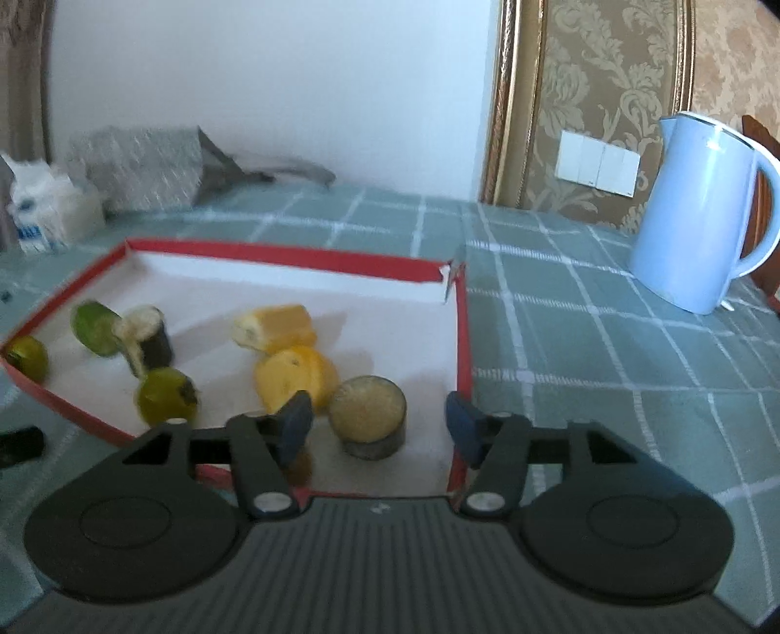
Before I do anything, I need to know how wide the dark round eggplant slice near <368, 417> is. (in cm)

3.6

